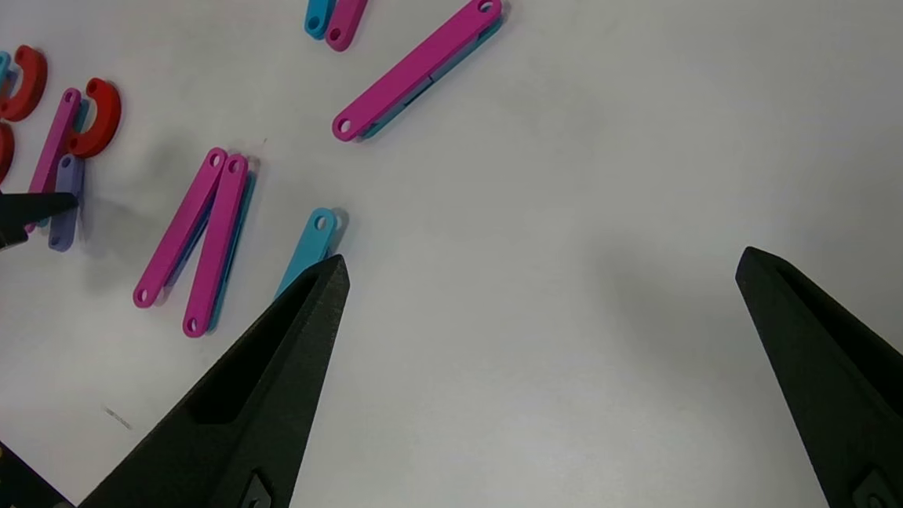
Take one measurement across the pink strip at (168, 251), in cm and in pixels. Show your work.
Real size ~ 13.2 cm
Opposite edges: (139, 307), (223, 150)
Apparent size = sqrt((223 - 139)**2 + (307 - 150)**2) = 178 px
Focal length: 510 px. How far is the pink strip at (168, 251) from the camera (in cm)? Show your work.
Distance = focal length * real size / apparent size = 510 * 13.2 / 178 = 37.8 cm
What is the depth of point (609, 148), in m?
0.275
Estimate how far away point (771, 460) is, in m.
0.228
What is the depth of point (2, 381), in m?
0.426
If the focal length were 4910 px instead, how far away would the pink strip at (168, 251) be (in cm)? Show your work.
Distance = focal length * real size / apparent size = 4910 * 13.2 / 178 = 364.1 cm
